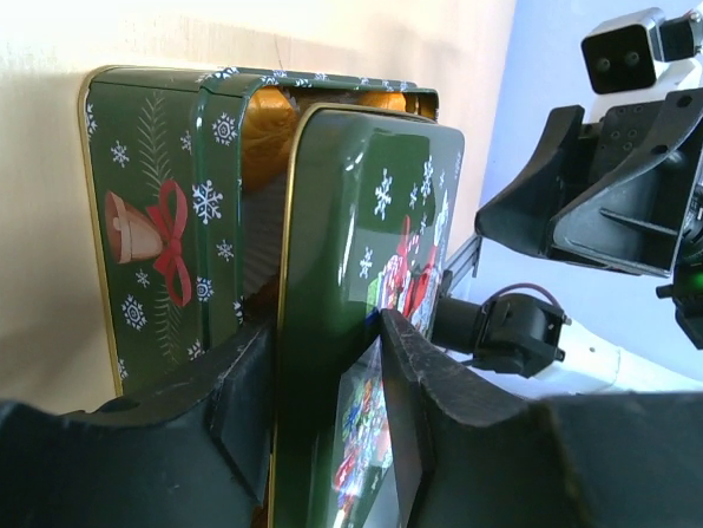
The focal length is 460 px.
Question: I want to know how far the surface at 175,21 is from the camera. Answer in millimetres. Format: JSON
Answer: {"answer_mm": 138}

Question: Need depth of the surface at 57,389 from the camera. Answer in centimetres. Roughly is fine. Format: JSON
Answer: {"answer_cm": 13}

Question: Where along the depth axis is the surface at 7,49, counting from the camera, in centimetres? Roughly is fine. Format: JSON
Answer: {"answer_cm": 10}

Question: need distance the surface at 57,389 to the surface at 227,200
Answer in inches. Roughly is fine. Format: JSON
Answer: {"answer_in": 3}

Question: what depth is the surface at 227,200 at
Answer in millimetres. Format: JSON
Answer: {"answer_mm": 115}

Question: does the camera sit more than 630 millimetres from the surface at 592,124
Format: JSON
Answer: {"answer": false}

